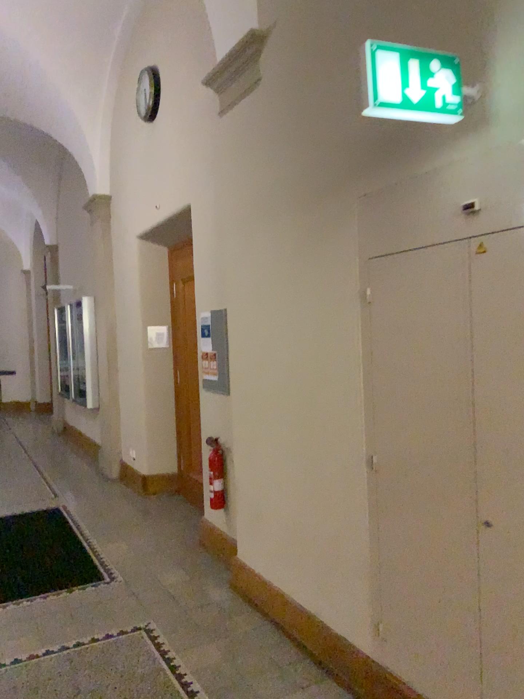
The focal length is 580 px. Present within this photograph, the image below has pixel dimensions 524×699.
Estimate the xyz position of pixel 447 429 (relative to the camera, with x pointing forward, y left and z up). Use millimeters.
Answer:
(2080, -670, -312)

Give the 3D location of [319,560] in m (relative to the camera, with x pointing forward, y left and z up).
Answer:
(2.88, -0.29, -1.08)

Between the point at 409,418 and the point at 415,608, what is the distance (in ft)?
2.46

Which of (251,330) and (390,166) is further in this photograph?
(251,330)

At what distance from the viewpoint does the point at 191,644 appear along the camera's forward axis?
3.02 metres

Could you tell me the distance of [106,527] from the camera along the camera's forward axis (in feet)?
15.7

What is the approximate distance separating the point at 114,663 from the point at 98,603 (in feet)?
2.15

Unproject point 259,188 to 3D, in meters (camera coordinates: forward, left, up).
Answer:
(3.27, 0.01, 0.87)

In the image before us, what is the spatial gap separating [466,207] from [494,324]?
0.41 meters

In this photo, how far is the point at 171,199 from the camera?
195 inches

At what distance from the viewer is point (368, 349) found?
2.49 meters

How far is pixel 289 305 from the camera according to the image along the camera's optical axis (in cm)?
303

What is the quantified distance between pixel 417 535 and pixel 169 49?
168 inches

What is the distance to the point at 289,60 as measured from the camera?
115 inches

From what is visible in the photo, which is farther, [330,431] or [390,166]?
[330,431]

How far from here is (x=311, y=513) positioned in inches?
115

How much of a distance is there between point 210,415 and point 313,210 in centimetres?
193

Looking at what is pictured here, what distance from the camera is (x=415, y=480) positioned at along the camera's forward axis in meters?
2.24

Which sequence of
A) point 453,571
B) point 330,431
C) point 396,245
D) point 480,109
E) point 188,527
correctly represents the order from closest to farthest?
point 480,109
point 453,571
point 396,245
point 330,431
point 188,527

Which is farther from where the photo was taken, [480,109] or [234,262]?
[234,262]

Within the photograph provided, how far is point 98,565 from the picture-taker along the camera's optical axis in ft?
13.2

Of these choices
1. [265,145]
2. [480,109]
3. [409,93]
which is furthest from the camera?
[265,145]

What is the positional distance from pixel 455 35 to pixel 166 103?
3.36 metres
